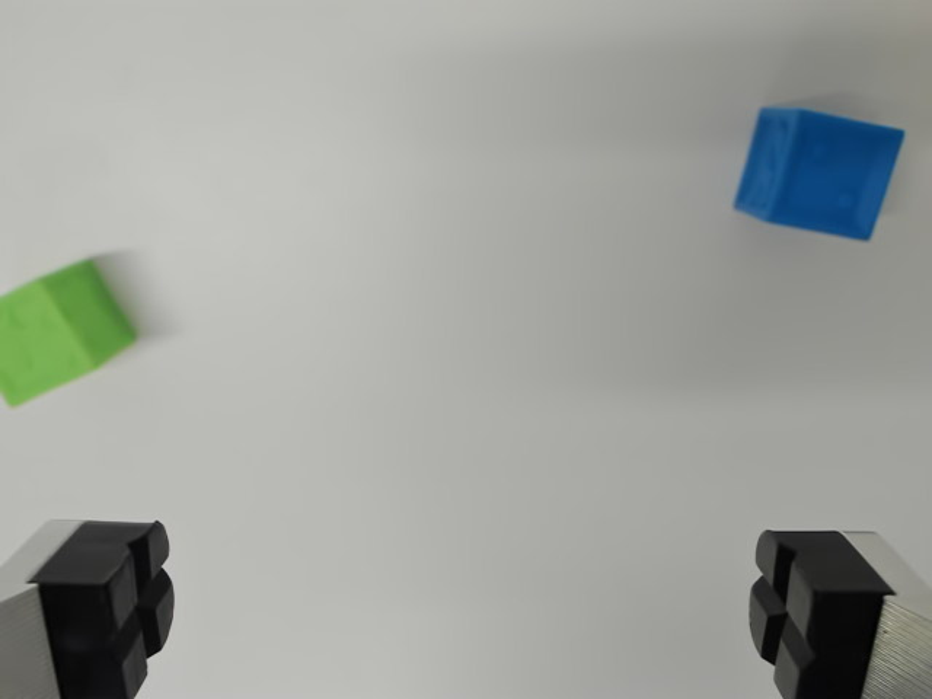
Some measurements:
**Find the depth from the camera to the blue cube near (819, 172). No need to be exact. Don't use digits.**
Thirty-six centimetres.

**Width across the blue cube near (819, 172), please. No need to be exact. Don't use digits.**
Seven centimetres.

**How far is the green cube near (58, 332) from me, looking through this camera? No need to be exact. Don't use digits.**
Thirty-nine centimetres.

